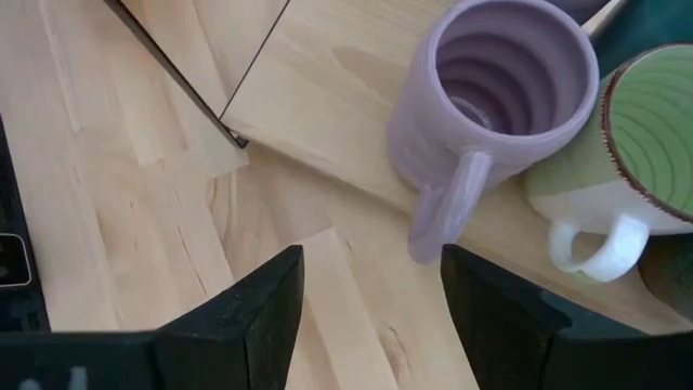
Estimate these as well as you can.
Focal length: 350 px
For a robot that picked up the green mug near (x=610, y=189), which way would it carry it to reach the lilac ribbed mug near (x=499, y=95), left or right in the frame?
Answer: left
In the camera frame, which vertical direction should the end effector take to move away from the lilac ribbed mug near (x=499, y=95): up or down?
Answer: down
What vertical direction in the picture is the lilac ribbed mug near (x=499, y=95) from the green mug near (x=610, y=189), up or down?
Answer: up
